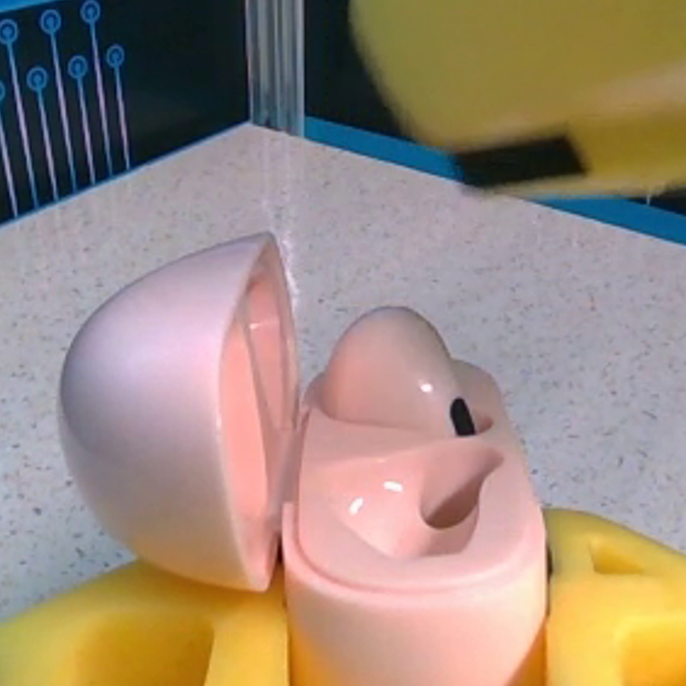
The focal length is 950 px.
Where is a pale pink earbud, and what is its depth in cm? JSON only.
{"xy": [392, 375], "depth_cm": 9.0}
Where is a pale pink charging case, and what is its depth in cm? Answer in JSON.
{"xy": [409, 533], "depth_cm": 7.5}
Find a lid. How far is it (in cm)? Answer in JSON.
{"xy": [181, 368], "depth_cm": 6.6}
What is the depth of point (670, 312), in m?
0.583
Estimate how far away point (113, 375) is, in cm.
6.7
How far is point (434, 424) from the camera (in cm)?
8.8
